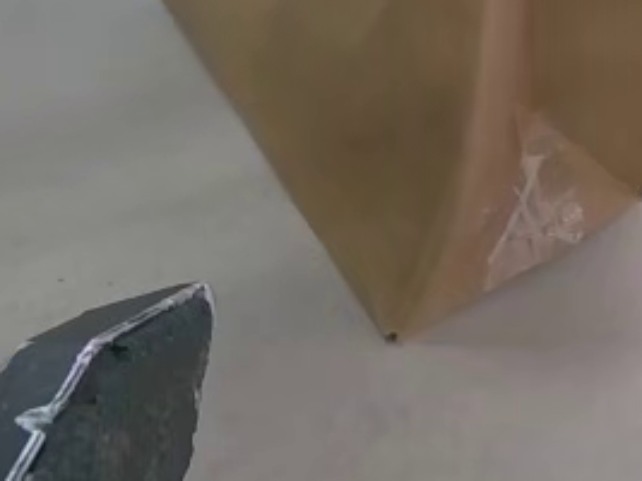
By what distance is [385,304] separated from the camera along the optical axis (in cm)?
26.0

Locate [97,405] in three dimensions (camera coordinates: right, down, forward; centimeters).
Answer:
(-1.7, 1.3, 7.8)

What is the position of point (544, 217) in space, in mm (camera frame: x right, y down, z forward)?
(65, -7, 271)

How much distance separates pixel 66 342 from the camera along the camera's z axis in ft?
0.27

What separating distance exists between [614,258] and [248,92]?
4.89 inches

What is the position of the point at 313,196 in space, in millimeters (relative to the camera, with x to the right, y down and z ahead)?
(-1, -13, 280)

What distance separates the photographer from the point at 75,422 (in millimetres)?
74

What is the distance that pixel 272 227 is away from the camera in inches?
11.49

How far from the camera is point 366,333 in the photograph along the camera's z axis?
0.27m

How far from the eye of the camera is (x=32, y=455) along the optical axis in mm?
69

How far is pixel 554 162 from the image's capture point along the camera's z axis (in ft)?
0.89

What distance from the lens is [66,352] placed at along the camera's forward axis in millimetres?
79

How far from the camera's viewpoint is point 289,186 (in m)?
0.29
